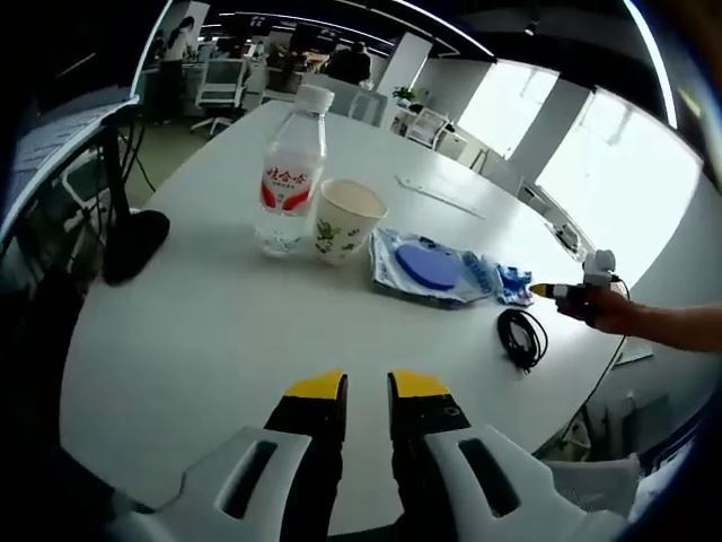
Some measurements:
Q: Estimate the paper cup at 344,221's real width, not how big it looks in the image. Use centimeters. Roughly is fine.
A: 6
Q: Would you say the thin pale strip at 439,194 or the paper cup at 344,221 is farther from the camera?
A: thin pale strip
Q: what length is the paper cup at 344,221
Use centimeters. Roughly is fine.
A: 9
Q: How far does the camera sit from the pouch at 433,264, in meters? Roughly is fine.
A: 0.33
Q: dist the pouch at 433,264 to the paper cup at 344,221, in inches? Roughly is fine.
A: 6
